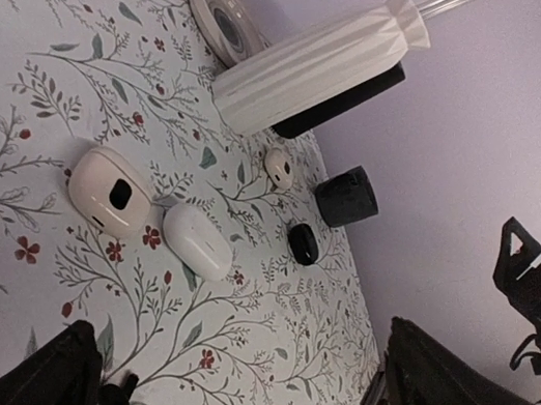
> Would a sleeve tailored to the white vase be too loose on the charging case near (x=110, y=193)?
Yes.
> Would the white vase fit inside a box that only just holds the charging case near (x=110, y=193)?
No.
